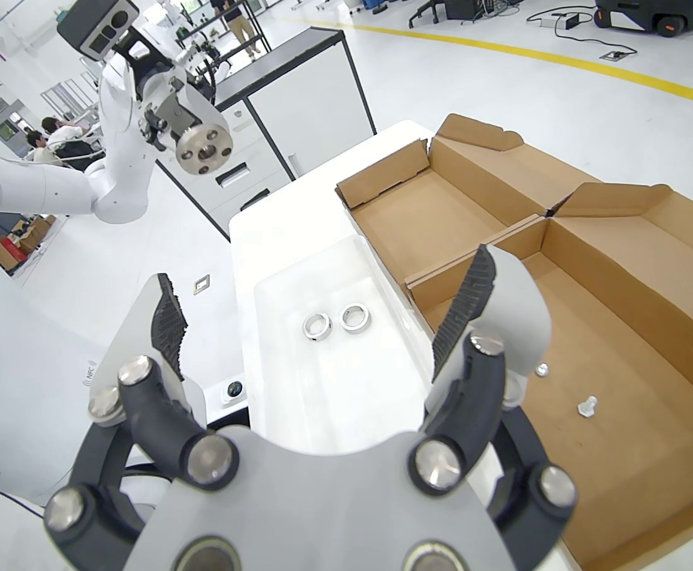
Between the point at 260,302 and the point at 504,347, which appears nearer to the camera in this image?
the point at 504,347

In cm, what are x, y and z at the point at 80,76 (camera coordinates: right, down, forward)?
(-440.9, -342.7, 426.9)

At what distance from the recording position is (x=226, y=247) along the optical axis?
1.943m

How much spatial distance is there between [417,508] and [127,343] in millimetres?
86

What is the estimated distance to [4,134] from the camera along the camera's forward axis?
3962mm

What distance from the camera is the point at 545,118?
1596 mm

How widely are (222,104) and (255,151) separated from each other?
17.8cm

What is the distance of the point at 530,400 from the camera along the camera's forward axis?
0.355 meters

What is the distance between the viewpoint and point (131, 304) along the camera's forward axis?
1.927 metres

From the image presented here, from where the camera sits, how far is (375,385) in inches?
16.89

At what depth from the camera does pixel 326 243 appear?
63.3 centimetres

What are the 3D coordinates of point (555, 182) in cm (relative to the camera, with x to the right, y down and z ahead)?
(36.5, -17.8, 52.3)

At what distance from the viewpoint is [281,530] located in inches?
2.06

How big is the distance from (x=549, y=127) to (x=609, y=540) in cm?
186.9

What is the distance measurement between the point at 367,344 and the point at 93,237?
143.29 inches

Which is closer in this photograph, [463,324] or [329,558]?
[329,558]

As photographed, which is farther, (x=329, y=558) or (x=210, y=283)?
(x=210, y=283)

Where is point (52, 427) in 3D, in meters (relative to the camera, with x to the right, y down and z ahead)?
(-0.351, 0.172, 0.341)

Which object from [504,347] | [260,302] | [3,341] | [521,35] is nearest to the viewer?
[504,347]

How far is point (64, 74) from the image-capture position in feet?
13.718

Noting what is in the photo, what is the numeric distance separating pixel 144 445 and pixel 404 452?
53 mm

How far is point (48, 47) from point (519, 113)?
265.91 inches

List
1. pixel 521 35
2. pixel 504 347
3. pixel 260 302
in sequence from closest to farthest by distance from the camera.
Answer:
pixel 504 347
pixel 260 302
pixel 521 35
